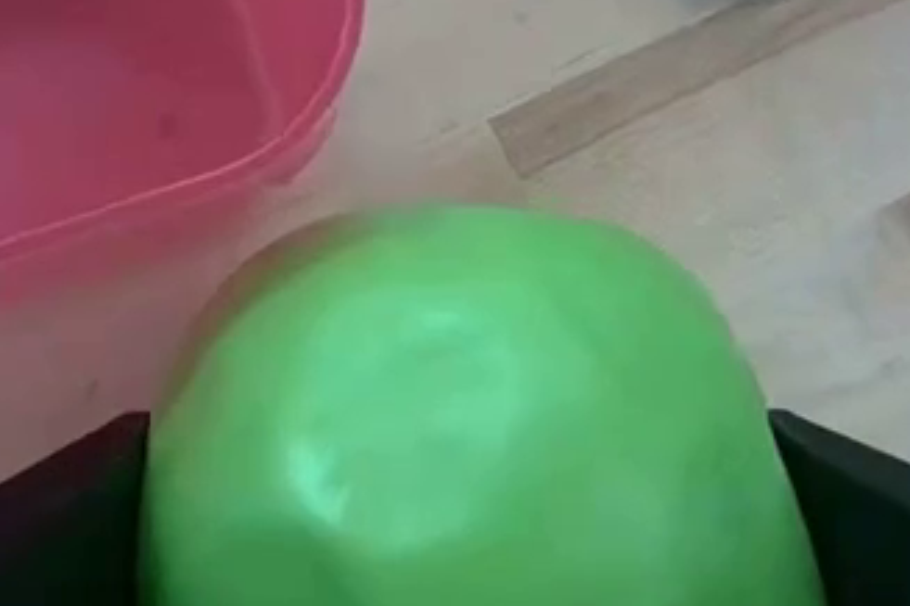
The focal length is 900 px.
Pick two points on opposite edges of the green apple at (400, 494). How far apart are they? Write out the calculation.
Physical size ~ 6.2 cm
Edge pixels: (146, 494), (791, 494)
Size in the image = 791 - 146 = 645 px
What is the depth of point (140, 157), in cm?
14.8
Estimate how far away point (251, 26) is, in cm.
15.1
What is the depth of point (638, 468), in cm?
7.7
